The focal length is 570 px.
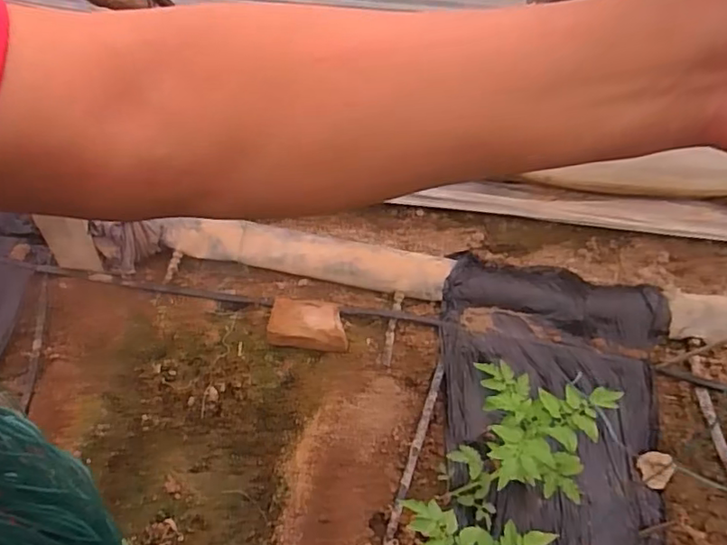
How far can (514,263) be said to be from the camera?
5.021ft

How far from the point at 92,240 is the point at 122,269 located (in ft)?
0.349

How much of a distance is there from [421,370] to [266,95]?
3.746 feet

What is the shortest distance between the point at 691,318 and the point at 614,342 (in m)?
0.180

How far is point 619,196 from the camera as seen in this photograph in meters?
1.585

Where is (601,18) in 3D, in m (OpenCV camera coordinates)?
(0.091, -0.098, 0.245)

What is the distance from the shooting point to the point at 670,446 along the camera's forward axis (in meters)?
1.275

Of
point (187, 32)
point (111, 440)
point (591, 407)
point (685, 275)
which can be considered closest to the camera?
point (187, 32)

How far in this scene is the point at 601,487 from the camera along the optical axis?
1.237 m

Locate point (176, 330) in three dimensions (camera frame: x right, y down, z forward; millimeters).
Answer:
(-476, 148, 1407)

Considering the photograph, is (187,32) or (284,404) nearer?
(187,32)

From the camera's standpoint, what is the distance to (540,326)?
1.396 metres

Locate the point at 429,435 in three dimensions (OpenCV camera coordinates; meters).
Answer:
(0.146, 0.372, 1.295)

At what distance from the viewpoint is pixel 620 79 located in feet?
0.796

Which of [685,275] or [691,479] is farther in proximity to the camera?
[685,275]

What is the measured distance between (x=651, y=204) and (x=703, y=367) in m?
0.425

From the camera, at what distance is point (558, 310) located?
1.410 m

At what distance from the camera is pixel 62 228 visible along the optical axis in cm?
142.2

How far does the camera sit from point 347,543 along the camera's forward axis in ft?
3.551

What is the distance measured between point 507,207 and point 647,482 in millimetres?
722

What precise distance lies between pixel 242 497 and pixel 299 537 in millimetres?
249

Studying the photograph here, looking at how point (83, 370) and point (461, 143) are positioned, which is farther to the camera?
point (83, 370)

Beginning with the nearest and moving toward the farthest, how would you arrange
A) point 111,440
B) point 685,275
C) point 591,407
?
point 591,407
point 111,440
point 685,275
